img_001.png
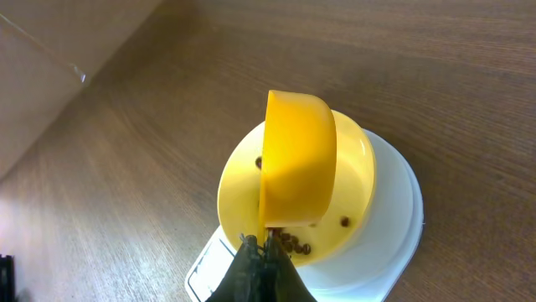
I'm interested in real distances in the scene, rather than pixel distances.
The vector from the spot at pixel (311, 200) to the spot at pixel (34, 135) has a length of 36 inches.
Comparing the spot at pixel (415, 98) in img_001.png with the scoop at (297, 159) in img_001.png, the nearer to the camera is the scoop at (297, 159) in img_001.png.
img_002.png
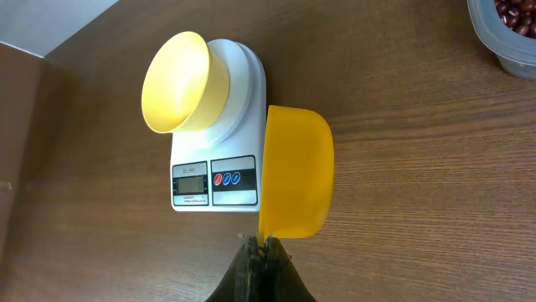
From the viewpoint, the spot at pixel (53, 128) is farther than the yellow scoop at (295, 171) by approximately 24 inches.
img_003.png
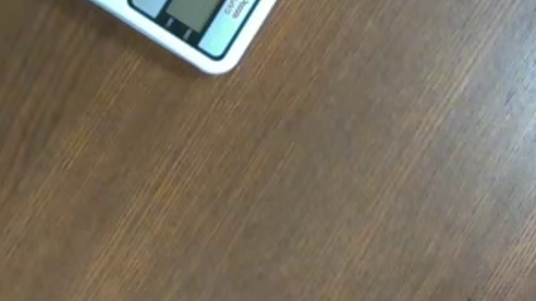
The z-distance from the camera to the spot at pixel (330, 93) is 12 inches.
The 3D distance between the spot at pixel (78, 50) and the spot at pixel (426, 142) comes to 7 inches.
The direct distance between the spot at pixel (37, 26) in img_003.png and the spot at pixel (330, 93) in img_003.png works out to 6 inches.
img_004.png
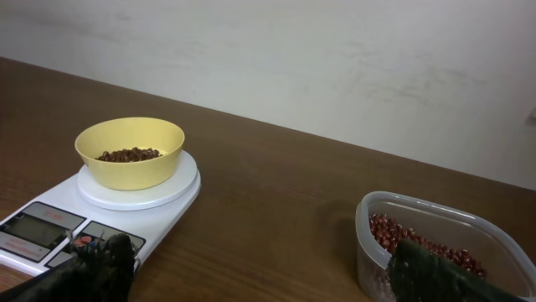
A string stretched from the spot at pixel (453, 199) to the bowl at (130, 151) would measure 21 inches.
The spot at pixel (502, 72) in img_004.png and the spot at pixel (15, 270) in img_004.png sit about 29 inches from each other.
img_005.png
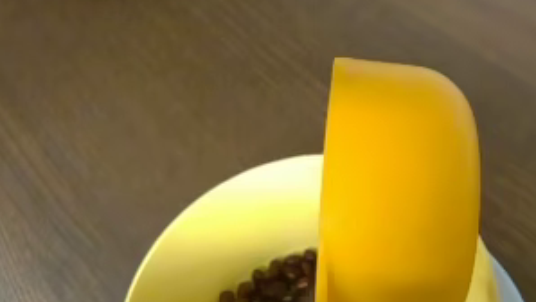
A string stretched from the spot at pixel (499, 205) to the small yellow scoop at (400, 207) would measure 8 inches.
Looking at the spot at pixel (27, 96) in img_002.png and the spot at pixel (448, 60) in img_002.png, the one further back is the spot at pixel (27, 96) in img_002.png.
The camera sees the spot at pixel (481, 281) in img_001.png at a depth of 7 inches.
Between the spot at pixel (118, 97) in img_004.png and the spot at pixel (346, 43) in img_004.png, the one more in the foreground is the spot at pixel (346, 43) in img_004.png.
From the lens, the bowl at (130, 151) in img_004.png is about 14 inches away.
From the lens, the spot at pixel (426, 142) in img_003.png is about 13 inches away.
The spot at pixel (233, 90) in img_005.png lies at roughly 15 inches from the camera.
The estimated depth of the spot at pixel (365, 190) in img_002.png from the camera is 10 inches.
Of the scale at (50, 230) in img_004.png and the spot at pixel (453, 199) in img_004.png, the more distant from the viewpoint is the spot at pixel (453, 199) in img_004.png.
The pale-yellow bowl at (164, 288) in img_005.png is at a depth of 8 inches.
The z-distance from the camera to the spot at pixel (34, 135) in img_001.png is 29 inches.
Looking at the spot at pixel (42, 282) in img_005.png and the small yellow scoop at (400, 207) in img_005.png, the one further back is the spot at pixel (42, 282) in img_005.png.
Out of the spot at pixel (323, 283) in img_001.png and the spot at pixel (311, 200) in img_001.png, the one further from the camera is the spot at pixel (323, 283) in img_001.png.
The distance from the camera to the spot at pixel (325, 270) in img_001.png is 8 inches.
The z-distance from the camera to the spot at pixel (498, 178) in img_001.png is 8 inches.
